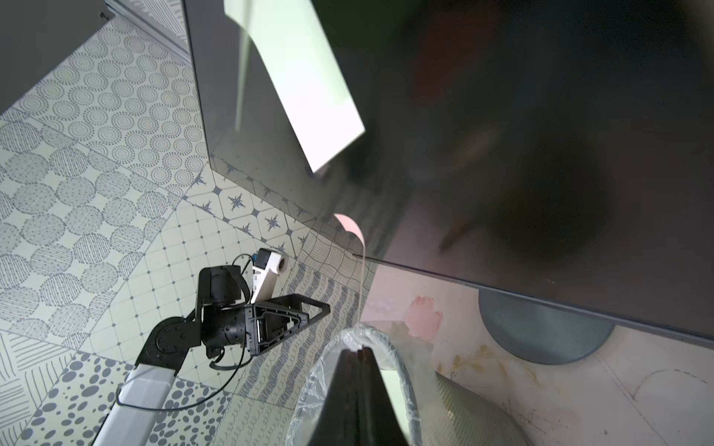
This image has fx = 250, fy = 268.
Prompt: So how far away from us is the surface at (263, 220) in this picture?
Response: 73.5 cm

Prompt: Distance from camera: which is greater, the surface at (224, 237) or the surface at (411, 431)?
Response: the surface at (224, 237)

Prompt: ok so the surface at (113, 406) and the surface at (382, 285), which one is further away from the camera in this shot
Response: the surface at (382, 285)

